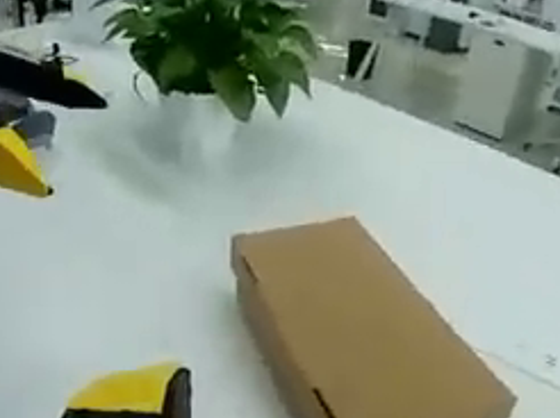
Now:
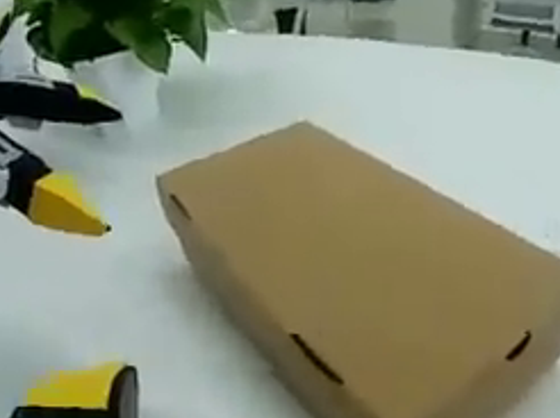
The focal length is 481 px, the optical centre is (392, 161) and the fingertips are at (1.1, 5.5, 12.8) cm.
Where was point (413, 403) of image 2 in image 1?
out of view
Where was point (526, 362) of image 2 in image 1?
out of view
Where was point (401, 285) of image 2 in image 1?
[390, 373]
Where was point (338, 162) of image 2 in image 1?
[370, 264]
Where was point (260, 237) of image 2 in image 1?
[304, 313]
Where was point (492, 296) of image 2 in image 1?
[445, 395]
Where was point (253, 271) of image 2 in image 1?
[293, 335]
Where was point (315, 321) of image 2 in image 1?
[330, 382]
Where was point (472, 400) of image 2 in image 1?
out of view
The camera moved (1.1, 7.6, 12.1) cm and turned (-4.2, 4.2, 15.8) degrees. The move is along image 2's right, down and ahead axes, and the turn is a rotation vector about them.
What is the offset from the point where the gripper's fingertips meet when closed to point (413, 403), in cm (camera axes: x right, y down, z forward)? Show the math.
Match in image 1: out of view, so can't triangulate
Depth by eye ~ 18.8 cm
Right of the camera ~ 0.9 cm
Down from the camera ~ 10.5 cm
From the fingertips = (right, down, depth) - fingertips = (0.9, 10.5, 18.8) - (1.1, 5.5, 12.8) = (-0.2, 5.0, 6.0) cm
Would closing now pinch that exact spot? no
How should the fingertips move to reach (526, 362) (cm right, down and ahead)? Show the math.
Match in image 1: out of view, so can't triangulate
Depth by eye ~ 23.7 cm
Right of the camera ~ 7.3 cm
Down from the camera ~ 10.9 cm
From the fingertips = (right, down, depth) - fingertips = (7.3, 10.9, 23.7) - (1.1, 5.5, 12.8) = (6.2, 5.4, 10.9) cm
Would closing now pinch that exact spot? no
